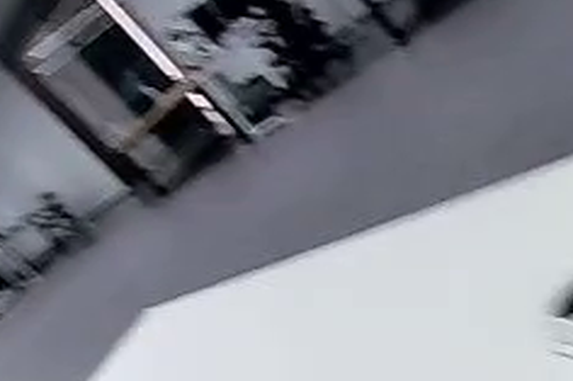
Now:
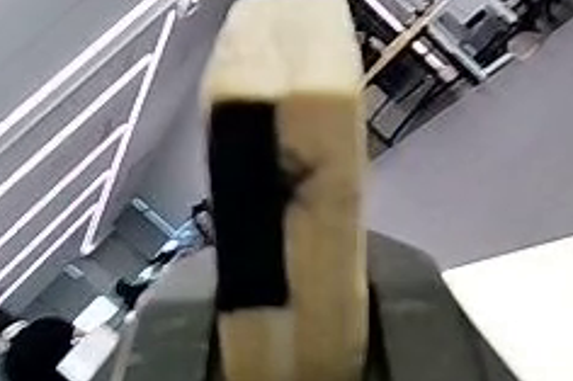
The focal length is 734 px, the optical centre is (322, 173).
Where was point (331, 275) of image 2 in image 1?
moved
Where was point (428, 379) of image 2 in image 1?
on the gripper
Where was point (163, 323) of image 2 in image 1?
on the gripper
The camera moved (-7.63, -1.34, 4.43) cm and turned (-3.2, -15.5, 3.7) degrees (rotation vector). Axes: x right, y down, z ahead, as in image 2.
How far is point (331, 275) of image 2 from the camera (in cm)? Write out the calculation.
Match in image 1: it moved, so can't triangulate
Depth ~ 6.3 cm
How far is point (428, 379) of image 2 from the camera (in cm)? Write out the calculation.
Match in image 1: it moves with the camera, so can't triangulate
Depth ~ 6.6 cm
